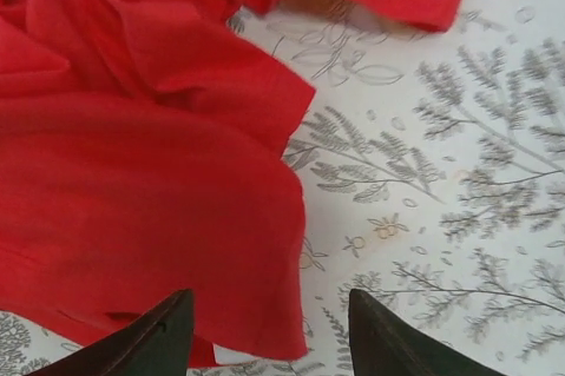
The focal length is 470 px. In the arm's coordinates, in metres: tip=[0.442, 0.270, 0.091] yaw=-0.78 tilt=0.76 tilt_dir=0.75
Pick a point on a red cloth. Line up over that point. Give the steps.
Red cloth: pixel (91, 133)
Where the gripper would land: (268, 277)
Offset right in the image ≈ -0.061 m
Offset up in the image ≈ 0.054 m
Image right, in the arm's axes = (cos(yaw), sin(yaw)) = (cos(-0.78), sin(-0.78)) = (0.711, -0.703)
Image up, in the arm's axes = (-sin(yaw), cos(yaw)) = (0.703, 0.711)
Move = offset right · image right + offset up · image up = -0.061 · (0.711, -0.703) + 0.054 · (0.703, 0.711) = (-0.005, 0.081) m
Target = tip + move = (0.442, 0.270) + (-0.005, 0.081) = (0.437, 0.351) m
Distance to move = √((-0.005)² + 0.081²) = 0.081 m
Lined up before moving (within 0.02 m)? 0.081 ≥ 0.02, so no
